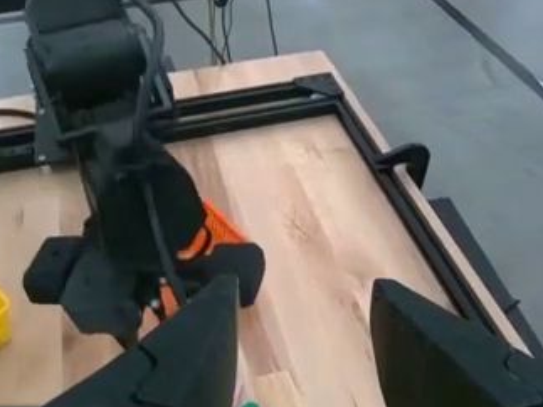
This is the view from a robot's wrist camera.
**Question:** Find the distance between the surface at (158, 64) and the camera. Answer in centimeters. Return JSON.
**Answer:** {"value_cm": 35.8}

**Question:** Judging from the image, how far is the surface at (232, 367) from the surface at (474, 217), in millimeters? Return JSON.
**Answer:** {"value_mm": 1880}

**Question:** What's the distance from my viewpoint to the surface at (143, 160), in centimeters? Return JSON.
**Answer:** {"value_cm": 30.7}

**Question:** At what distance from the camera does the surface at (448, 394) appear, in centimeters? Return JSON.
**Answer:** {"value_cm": 7.2}

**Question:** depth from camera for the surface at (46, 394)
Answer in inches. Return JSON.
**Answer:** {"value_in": 19.9}

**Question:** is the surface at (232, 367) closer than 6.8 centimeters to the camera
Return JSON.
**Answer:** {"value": false}

